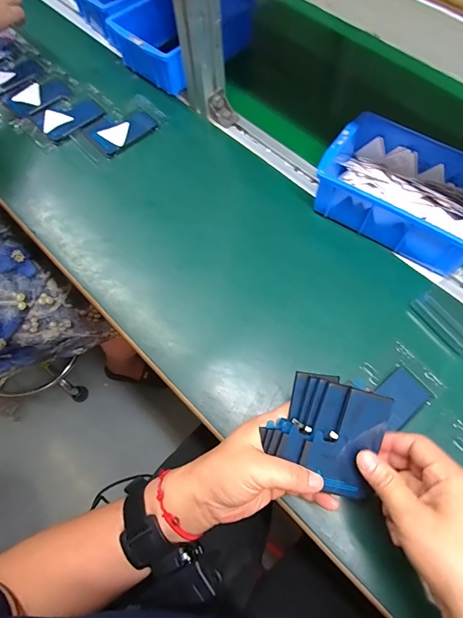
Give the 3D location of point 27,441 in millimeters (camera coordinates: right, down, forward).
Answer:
(-584, 380, 1044)

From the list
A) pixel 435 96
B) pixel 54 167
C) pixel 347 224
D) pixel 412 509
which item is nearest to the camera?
pixel 412 509

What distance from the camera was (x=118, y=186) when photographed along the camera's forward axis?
0.482m

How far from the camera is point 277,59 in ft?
2.189

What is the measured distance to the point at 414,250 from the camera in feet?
1.338

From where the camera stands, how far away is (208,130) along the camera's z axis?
1.759ft

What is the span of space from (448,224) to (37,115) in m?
0.578

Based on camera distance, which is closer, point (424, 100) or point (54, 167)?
point (54, 167)

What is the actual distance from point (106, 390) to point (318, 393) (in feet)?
3.047

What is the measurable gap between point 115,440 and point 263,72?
1005 mm

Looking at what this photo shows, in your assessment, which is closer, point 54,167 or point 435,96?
point 54,167

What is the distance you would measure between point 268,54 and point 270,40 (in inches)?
0.81

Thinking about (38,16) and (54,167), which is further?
(38,16)

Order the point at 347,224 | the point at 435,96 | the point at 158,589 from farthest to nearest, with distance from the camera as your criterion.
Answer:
the point at 435,96 > the point at 347,224 > the point at 158,589

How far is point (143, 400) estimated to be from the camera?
108.7 centimetres

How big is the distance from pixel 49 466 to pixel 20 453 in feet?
0.293

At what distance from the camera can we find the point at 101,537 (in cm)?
30.1

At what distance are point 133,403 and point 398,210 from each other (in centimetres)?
93.1

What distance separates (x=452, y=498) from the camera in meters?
0.243

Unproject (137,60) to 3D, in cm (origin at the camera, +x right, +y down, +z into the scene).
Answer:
(-14.0, -37.2, 55.4)

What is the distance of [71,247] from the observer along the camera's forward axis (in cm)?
46.1

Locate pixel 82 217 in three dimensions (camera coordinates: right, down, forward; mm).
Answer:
(-190, -117, 470)

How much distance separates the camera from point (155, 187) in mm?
486
